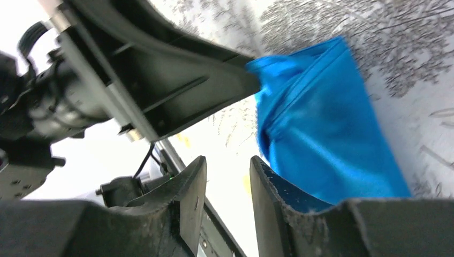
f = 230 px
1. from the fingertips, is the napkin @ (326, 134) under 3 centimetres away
No
